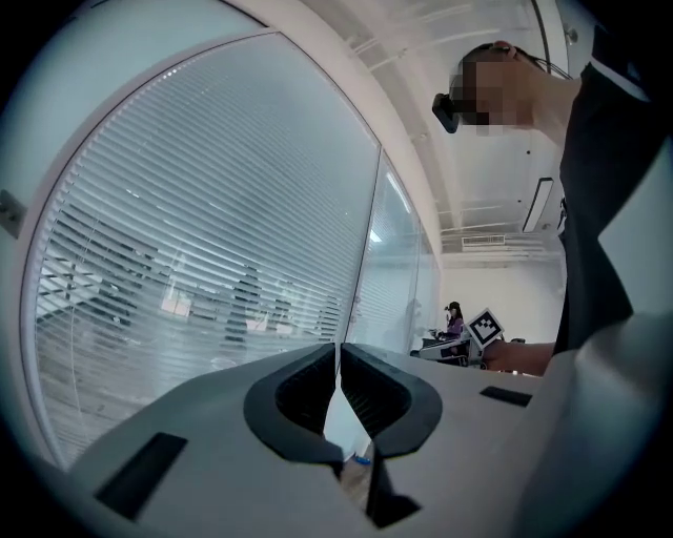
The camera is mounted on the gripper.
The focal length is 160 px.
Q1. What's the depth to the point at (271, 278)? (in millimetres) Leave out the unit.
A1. 442

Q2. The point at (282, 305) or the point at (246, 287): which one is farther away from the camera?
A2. point at (282, 305)

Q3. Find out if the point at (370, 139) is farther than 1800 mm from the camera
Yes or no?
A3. no

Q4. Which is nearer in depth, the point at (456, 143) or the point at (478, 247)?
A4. point at (456, 143)

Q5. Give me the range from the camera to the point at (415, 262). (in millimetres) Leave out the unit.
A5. 1481

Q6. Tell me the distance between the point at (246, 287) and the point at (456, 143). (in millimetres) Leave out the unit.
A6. 2692

